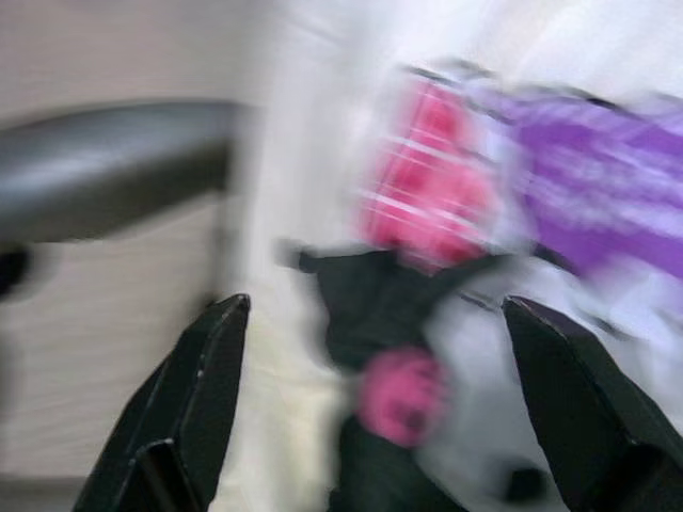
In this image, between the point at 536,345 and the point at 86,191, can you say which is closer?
the point at 536,345

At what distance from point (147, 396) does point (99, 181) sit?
10.34 inches

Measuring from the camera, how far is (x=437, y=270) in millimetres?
154

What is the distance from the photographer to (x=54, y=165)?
277 mm

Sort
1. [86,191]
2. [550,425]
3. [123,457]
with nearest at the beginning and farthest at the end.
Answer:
[123,457], [550,425], [86,191]

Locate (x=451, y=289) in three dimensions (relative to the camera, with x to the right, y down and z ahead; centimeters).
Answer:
(3.7, 1.3, 14.4)

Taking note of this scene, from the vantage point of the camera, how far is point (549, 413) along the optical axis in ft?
0.300

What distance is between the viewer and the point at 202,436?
0.077 m

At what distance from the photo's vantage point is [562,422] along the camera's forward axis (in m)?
0.086

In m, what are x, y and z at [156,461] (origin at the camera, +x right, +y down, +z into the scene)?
(-0.029, 0.033, 0.067)

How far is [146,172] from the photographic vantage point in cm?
30.9

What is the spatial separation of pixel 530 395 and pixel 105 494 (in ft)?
0.283

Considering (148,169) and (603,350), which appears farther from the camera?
(148,169)

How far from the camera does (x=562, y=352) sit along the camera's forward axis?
0.087m

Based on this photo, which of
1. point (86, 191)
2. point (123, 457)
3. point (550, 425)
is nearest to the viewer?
point (123, 457)

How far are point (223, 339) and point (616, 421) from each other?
7.4 cm

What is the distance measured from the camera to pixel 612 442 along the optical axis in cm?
7.2

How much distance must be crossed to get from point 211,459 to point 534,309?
77mm

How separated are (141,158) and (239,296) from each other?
23.7cm

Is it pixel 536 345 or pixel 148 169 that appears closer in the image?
pixel 536 345

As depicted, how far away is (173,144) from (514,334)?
285 mm

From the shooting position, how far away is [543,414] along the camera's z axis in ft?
0.306

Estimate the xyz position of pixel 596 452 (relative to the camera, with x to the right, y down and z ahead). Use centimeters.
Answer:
(4.5, 3.6, 7.6)
